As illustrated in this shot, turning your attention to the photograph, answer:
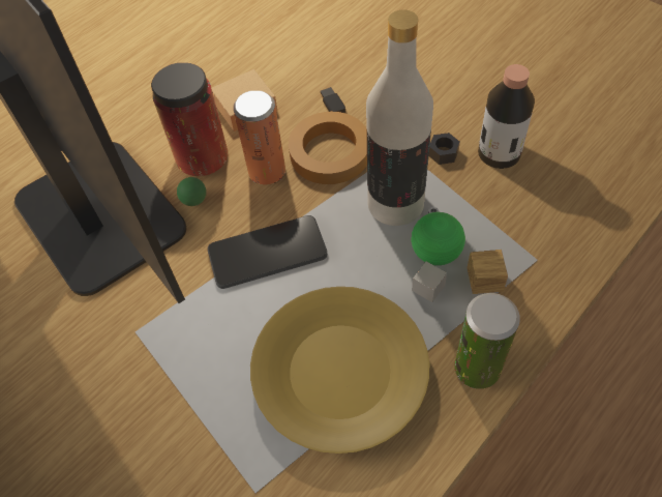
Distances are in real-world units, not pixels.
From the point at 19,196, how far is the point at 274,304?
40.7 centimetres

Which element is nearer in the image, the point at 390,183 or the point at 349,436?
the point at 349,436

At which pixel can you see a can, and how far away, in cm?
[485, 340], 69.0 cm

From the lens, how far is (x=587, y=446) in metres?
1.679

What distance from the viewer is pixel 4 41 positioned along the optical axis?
662 mm

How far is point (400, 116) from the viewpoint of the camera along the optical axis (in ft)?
2.500

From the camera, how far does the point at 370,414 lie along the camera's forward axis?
0.778m

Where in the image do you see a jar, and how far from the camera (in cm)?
[189,118], 89.0 cm

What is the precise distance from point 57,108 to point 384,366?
445 millimetres

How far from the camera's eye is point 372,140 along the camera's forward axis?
2.658 ft

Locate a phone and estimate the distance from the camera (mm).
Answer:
(266, 252), 903 mm

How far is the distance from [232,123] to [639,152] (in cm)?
57.8

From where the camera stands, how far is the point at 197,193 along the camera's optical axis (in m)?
0.934

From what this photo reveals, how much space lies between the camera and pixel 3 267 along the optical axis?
923 mm

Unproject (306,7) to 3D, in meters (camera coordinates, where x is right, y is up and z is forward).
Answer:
(-0.041, 0.408, 1.184)

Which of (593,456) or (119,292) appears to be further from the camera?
(593,456)

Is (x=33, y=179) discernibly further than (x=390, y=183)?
Yes

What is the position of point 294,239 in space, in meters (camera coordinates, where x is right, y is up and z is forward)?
(-0.048, 0.011, 0.911)

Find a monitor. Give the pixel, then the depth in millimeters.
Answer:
[79,133], 581 millimeters

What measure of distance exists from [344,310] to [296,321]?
60 millimetres

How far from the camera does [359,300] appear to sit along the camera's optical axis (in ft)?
2.773
